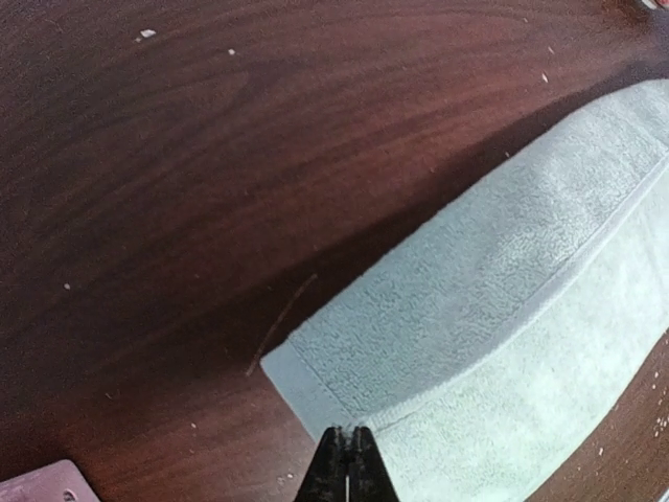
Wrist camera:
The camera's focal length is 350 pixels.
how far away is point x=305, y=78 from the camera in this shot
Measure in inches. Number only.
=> 6.4
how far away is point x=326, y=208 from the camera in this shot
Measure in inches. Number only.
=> 6.3
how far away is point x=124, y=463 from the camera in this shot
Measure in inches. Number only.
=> 5.2
